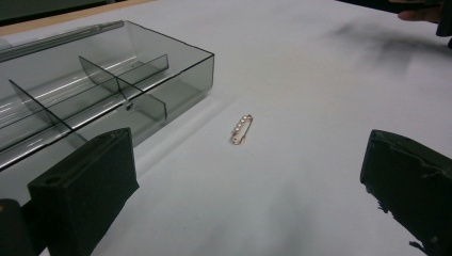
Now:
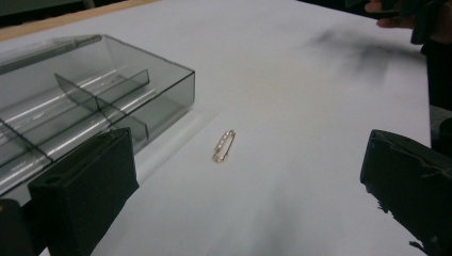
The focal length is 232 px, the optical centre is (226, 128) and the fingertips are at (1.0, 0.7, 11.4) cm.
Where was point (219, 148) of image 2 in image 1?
[236, 131]
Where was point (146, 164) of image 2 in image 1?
[163, 144]
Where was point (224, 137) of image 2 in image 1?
[241, 121]
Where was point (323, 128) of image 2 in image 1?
[342, 117]
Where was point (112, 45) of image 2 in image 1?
[134, 30]
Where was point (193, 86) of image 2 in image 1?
[212, 69]
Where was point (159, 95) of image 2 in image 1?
[178, 75]
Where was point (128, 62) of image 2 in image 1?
[148, 48]
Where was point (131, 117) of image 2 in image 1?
[151, 96]
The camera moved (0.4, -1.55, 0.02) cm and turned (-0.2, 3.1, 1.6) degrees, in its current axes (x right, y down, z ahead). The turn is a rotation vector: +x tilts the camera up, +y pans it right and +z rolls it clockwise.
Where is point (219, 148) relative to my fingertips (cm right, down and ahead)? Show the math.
In image 1: (236, 131)
Lens distortion: small
With the camera's turn undone = (236, 131) rotated by (0.2, -3.1, -1.6) degrees = (224, 130)
Parallax in y = 130 - 148 = -18 px
Pixels from centre = 130 - 128 = 2 px
Depth = (focal length * move down - pixels from centre * move ahead) / parallax = (232 * (-1.55) - 2 * 0.02) / (-18) = (-359.6 - 0.04) / (-18) = -359.64 / (-18) = 20.0 cm
Right of the camera = (x - centre x) * depth / focal length = (219 - 226) * 20.0 / 232 = -0.6 cm
Down from the camera = (y - centre y) * depth / focal length = (148 - 128) * 20.0 / 232 = 1.7 cm
Offset = (right, down, depth) - fingertips = (-0.6, 1.7, 20.0) - (1.0, 0.7, 11.4) = (-1.6, 1.0, 8.6) cm
Between the fingers? no
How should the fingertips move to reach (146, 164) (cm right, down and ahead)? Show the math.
In image 1: (163, 144)
Lens distortion: small
With the camera's turn undone = (163, 144) rotated by (0.2, -3.1, -1.6) degrees = (150, 145)
Parallax in y = 145 - 164 = -19 px
Pixels from centre = 145 - 128 = 17 px
Depth = (focal length * move down - pixels from centre * move ahead) / parallax = (232 * (-1.55) - 17 * 0.02) / (-19) = (-359.6 - 0.34) / (-19) = -359.94 / (-19) = 18.9 cm
Right of the camera = (x - centre x) * depth / focal length = (146 - 226) * 18.9 / 232 = -6.5 cm
Down from the camera = (y - centre y) * depth / focal length = (164 - 128) * 18.9 / 232 = 2.9 cm
Offset = (right, down, depth) - fingertips = (-6.5, 2.9, 18.9) - (1.0, 0.7, 11.4) = (-7.5, 2.2, 7.5) cm
Between the fingers? no
